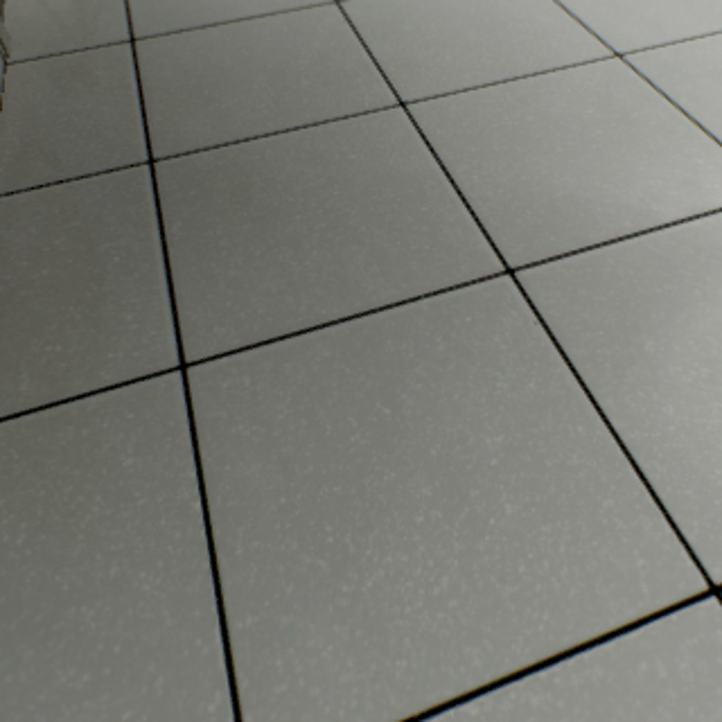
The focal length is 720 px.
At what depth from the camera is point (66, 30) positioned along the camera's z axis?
1680 millimetres

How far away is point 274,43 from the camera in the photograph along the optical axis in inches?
62.0

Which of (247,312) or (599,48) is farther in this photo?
(599,48)

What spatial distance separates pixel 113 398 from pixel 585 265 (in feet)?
2.33

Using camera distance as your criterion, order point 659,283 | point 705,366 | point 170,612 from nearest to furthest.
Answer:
point 170,612, point 705,366, point 659,283

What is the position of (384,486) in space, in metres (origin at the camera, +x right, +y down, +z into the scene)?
(0.03, 0.14, 0.91)

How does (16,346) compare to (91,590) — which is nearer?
(91,590)

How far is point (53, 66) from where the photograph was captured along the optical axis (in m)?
1.58

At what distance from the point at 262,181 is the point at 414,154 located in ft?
0.92

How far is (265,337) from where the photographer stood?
41.9 inches

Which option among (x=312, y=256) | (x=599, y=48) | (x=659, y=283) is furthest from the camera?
(x=599, y=48)

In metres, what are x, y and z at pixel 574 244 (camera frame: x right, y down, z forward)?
(0.34, -0.19, 1.12)

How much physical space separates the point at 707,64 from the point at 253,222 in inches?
39.9

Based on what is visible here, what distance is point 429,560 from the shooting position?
0.86 meters

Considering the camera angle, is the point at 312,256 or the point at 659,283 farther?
the point at 312,256

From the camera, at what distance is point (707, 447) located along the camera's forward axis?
0.90 m

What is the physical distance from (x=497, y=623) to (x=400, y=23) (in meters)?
1.32

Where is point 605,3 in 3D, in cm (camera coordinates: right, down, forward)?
(60, -87, 159)

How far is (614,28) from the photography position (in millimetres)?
1518

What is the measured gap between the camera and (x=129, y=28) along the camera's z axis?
1.67 meters

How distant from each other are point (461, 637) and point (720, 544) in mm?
307

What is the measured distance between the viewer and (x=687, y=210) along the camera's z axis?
3.77 feet

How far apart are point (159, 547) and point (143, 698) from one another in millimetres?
150
